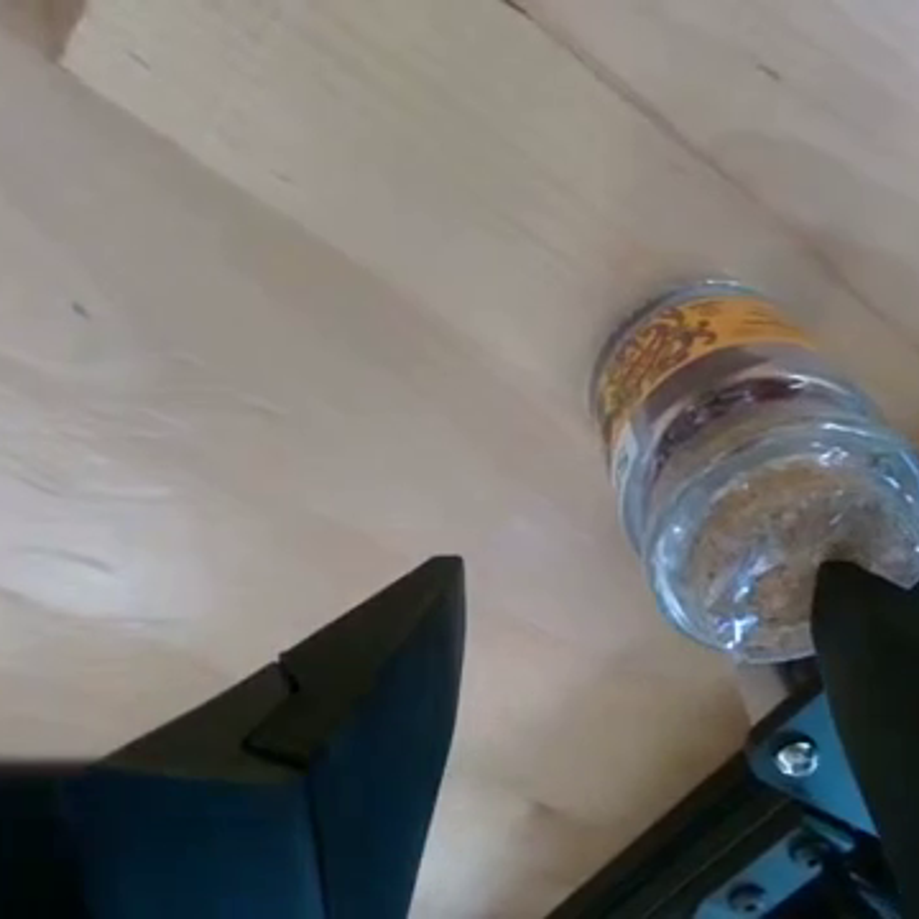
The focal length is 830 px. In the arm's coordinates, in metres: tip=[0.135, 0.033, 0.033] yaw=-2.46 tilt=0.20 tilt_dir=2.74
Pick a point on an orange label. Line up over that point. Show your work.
Orange label: pixel (713, 322)
Going straight down, the gripper lands at: (647, 578)
Gap right in the image ≈ 0.016 m
Gap up in the image ≈ 0.022 m
Image right, in the arm's axes = (cos(yaw), sin(yaw)) = (cos(-2.46), sin(-2.46)) = (-0.777, -0.630)
Image up, in the arm's axes = (-sin(yaw), cos(yaw)) = (0.630, -0.777)
Move = gap right × image right + gap up × image up = 0.016 × (-0.777, -0.630) + 0.022 × (0.630, -0.777) = (0.001, -0.027) m
Target = tip + move = (0.135, 0.033) + (0.001, -0.027) = (0.136, 0.006) m
Length of the move = √(0.001² + (-0.027)²) = 0.027 m
Lined up before the move (within 0.02 m)? 0.027 ≥ 0.02, so no
